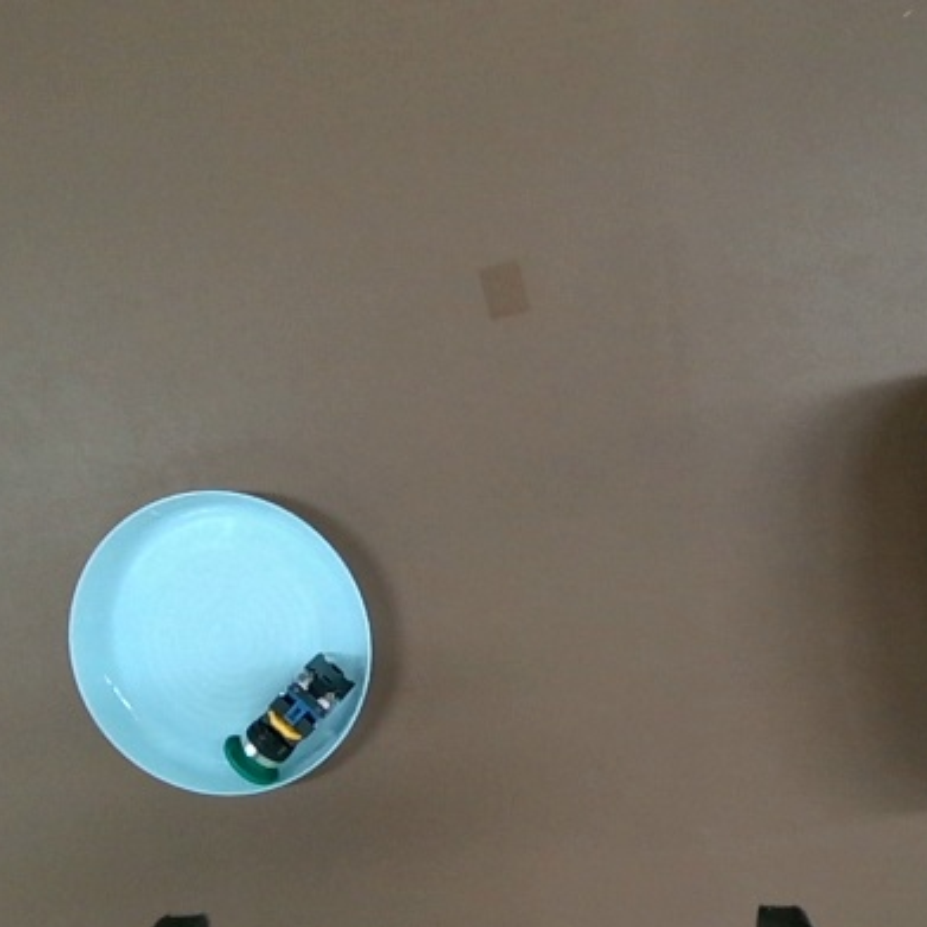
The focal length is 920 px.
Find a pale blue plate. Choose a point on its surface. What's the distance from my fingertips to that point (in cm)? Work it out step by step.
Where the fingertips would meet: pixel (490, 926), depth: about 16.4 cm
Pale blue plate: pixel (212, 593), depth: about 55.7 cm
Forward = object depth - fingertip depth = 55.7 - 16.4 = 39.3 cm
Right of the fingertips: about -19.4 cm
Down from the fingertips: about -5.3 cm
Distance = sqrt(forward^2 + right^2 + down^2) = sqrt(39.3^2 + (-19.4)^2 + (-5.3)^2) = 44.1 cm
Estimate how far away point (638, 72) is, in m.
0.508
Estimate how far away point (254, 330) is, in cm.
53.8
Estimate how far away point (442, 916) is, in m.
0.575
